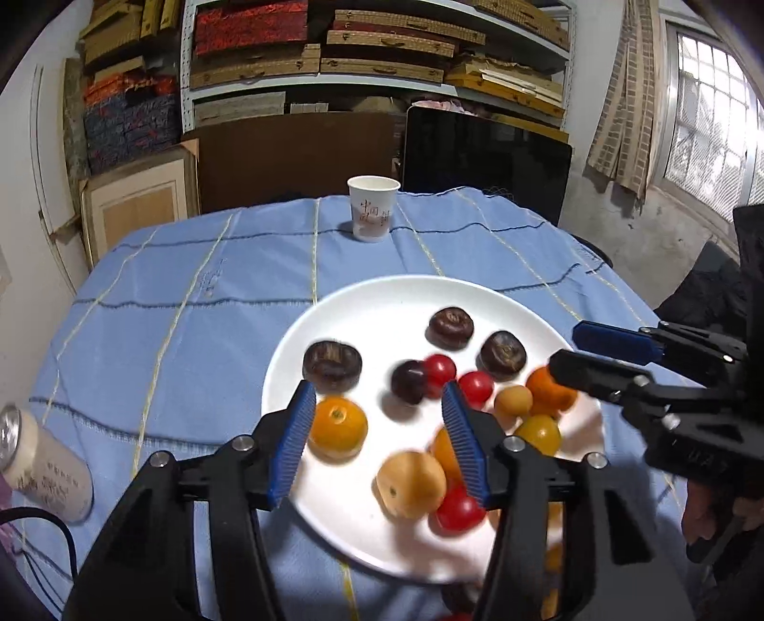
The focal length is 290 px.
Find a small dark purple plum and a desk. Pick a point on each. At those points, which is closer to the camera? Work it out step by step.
Small dark purple plum: at (409, 382), depth ≈ 19.6 cm
Desk: at (191, 296), depth ≈ 29.3 cm
Comparison: 19.6 < 29.3
Closer: small dark purple plum
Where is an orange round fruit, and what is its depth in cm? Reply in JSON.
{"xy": [338, 426], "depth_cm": 15.4}
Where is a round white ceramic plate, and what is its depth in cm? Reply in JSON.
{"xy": [344, 306], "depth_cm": 25.0}
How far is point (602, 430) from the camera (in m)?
0.160
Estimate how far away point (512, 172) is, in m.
1.212
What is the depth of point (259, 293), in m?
0.306
